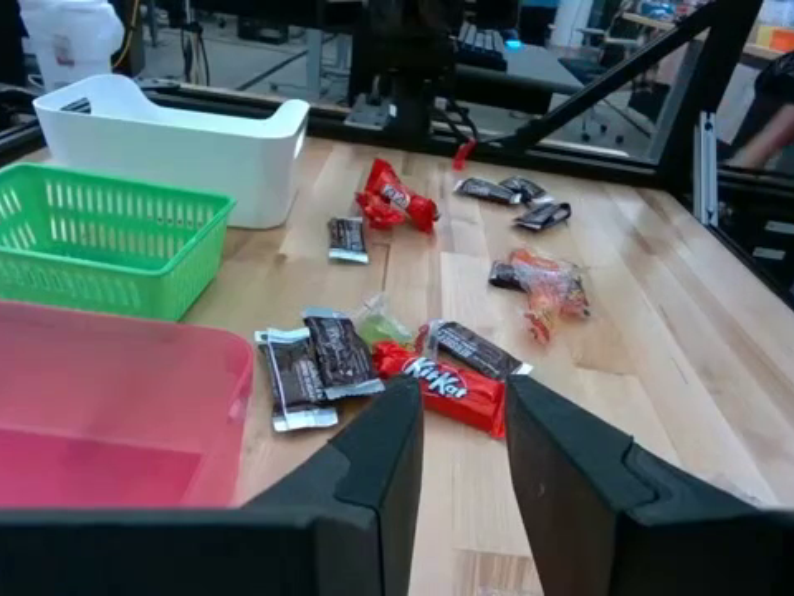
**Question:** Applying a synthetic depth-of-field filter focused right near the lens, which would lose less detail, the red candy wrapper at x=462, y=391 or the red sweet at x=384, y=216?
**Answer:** the red candy wrapper

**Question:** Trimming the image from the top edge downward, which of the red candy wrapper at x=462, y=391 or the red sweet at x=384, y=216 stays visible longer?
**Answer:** the red candy wrapper

